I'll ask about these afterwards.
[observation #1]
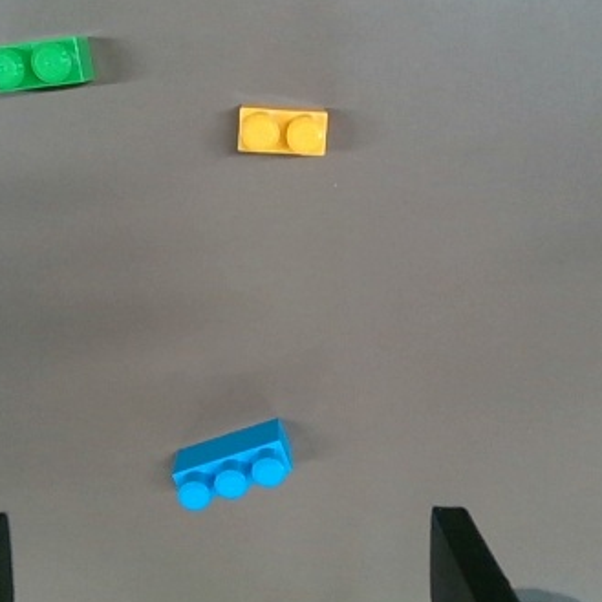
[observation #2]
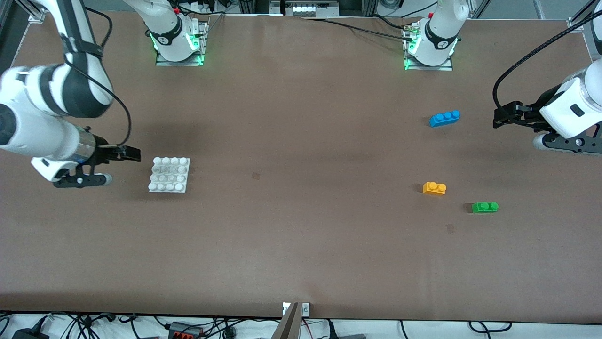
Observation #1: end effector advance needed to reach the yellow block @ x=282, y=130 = 13.8 inches.
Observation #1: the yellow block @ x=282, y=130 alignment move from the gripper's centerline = Right 0.8 inches, up 4.7 inches.
